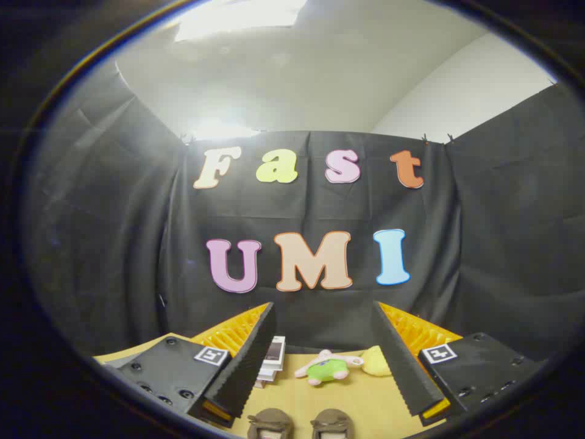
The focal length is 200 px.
1. Is the spot at <340, 136> nearer to the point the photo was taken from than the spot at <194, 312>? Format: JSON
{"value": false}
2. How much distance separates the camera from the spot at <464, 172>, in centimetres? Format: JSON
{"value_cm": 81.7}
3. Depth to the spot at <307, 277>, please. [centimetres] Format: JSON
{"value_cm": 91.8}
4. how far away is the spot at <192, 194> from the camera in this shot
[centimetres] Format: JSON
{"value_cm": 115.9}
5. Find the depth of the spot at <363, 212>. [centimetres] Format: JSON
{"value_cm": 97.0}
